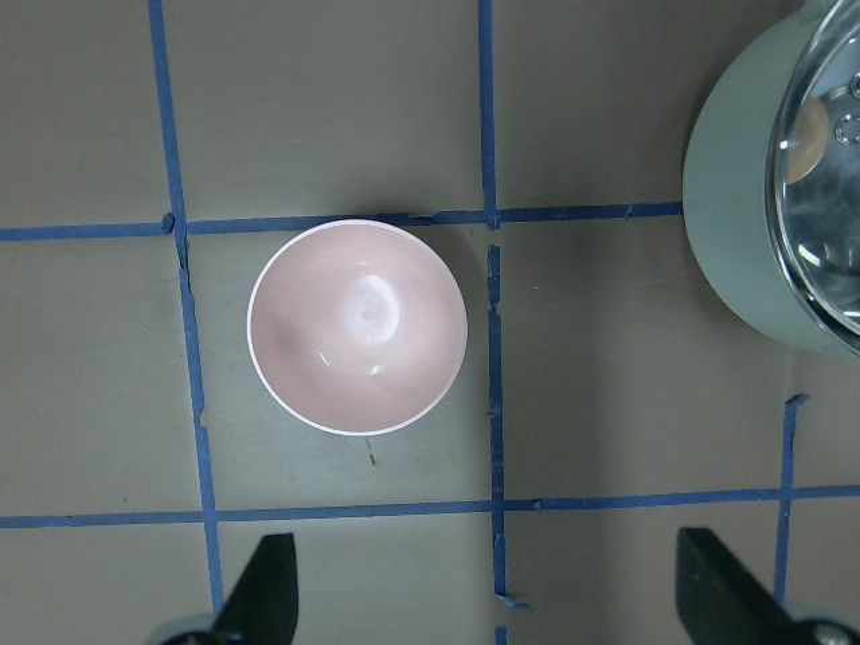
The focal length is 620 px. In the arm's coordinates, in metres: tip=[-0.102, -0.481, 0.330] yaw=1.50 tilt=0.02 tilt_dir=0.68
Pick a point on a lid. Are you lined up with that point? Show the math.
Lid: at (816, 135)
Going straight down, the gripper lands at: (450, 356)
Offset right in the picture ≈ 0.240 m
Offset up in the picture ≈ 0.145 m
Picture right, in the arm's axes = (cos(yaw), sin(yaw)) = (cos(1.50), sin(1.50)) = (0.071, 0.997)
Picture up, in the arm's axes = (-sin(yaw), cos(yaw)) = (-0.997, 0.071)
Move = offset right × picture right + offset up × picture up = 0.240 × (0.071, 0.997) + 0.145 × (-0.997, 0.071) = (-0.128, 0.250) m
Goal = tip + move = (-0.102, -0.481) + (-0.128, 0.250) = (-0.230, -0.231) m
Length of the move = √((-0.128)² + 0.250²) = 0.281 m
Lined up (within 0.02 m)? 0.281 ≥ 0.02, so no
